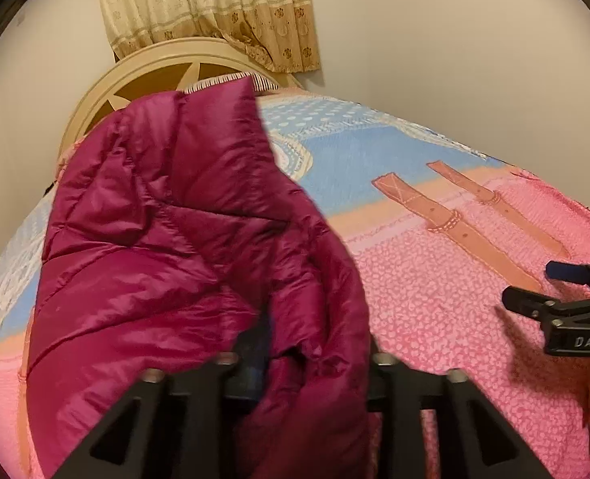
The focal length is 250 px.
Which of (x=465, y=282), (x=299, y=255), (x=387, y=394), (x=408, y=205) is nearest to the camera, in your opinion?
(x=387, y=394)

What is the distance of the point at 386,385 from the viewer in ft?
0.210

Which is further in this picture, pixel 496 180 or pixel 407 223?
pixel 496 180

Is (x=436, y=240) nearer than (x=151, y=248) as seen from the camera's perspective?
No

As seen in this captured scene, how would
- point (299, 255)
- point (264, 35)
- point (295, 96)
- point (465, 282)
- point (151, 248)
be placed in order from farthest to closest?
point (264, 35) > point (295, 96) > point (465, 282) > point (151, 248) > point (299, 255)

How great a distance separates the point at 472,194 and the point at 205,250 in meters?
0.360

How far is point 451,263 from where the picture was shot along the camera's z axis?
20.5 centimetres

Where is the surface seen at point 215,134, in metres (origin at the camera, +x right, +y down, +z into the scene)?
(-0.044, -0.057, 0.122)

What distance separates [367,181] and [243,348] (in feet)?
1.038

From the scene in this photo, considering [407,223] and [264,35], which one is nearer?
[407,223]

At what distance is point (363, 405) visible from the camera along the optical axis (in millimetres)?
61

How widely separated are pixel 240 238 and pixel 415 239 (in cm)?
19.2

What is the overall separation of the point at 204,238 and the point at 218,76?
164.2cm

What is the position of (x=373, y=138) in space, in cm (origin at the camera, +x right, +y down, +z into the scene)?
(16.6, -21.7, 48.2)

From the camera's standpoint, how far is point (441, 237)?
235 millimetres

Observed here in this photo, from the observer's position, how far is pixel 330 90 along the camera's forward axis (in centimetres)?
166.5

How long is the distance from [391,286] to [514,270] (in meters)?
0.148

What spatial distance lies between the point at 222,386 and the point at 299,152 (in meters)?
0.446

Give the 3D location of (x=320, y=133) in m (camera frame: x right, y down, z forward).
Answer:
(0.057, -0.245, 0.535)

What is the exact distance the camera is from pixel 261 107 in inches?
35.30

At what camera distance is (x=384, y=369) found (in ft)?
0.227

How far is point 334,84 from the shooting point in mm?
1637

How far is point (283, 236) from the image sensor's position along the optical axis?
0.124m
